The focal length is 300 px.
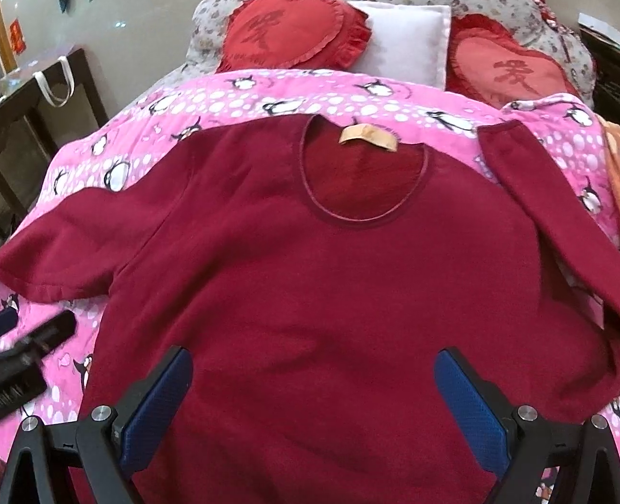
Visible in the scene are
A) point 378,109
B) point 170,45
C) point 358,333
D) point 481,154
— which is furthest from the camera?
point 170,45

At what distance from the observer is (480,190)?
0.21 metres

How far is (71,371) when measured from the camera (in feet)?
0.61

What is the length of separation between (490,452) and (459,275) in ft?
0.44

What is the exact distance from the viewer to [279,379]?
16.8cm

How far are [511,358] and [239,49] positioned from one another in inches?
31.93

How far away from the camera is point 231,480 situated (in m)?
0.13

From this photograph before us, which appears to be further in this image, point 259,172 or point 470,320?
point 259,172

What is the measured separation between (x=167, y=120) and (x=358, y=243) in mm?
305

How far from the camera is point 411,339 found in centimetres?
16.7

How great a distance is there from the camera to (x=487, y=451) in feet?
0.20

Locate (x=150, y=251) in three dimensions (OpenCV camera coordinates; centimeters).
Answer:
(-13.7, -0.2, 22.9)

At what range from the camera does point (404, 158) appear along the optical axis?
223 millimetres

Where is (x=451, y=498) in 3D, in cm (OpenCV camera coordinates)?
(8.2, 13.9, 10.9)

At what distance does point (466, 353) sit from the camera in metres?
0.16

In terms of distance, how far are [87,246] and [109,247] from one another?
4.0cm

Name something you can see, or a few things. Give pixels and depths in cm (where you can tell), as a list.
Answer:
- dark wooden table (4, 127)
- pink penguin quilt (407, 106): 28.6 cm
- white pillow (407, 43): 55.3 cm

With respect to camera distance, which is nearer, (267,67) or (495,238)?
(495,238)
